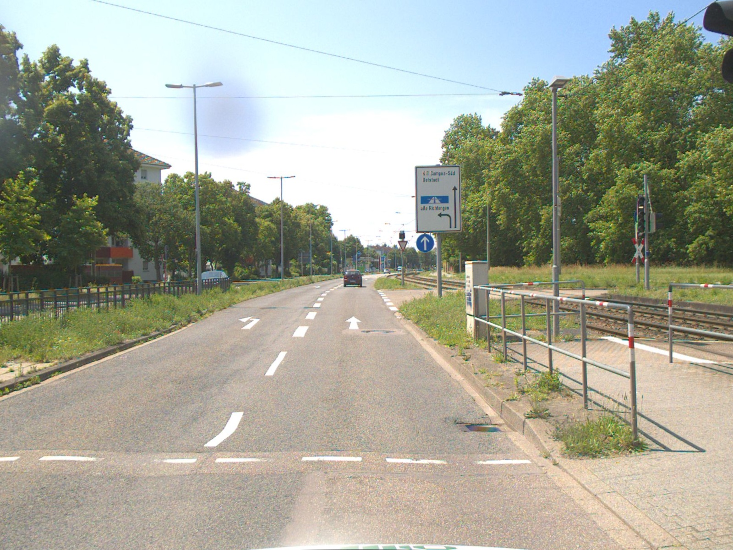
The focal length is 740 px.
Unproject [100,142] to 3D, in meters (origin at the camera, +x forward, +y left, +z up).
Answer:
(55.95, 20.26, 9.60)

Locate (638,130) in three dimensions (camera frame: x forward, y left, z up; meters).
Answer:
(76.51, -28.08, 14.17)

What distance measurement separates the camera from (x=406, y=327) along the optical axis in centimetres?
1864

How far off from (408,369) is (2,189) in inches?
1467

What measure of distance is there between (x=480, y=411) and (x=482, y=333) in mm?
5644

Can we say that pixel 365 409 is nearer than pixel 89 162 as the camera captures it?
Yes

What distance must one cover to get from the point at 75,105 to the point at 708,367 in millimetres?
56650

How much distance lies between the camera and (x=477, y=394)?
9.37 m

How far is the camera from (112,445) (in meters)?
6.42

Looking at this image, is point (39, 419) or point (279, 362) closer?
point (39, 419)

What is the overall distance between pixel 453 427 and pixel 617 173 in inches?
2922

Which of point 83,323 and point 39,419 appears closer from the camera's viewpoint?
point 39,419

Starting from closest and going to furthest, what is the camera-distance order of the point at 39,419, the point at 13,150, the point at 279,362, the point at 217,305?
the point at 39,419
the point at 279,362
the point at 217,305
the point at 13,150

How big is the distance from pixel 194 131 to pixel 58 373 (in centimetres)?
2122

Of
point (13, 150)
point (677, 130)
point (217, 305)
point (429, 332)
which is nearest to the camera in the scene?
point (429, 332)

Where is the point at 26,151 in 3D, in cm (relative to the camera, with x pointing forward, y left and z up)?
(4644, 2146, 741)

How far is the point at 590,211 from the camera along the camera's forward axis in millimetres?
76396

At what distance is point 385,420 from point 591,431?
85.4 inches

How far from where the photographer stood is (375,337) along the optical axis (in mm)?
16419

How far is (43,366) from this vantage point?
10.5 m

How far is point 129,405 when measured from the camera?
8.36 m

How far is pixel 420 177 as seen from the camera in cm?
2441

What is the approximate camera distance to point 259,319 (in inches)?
865
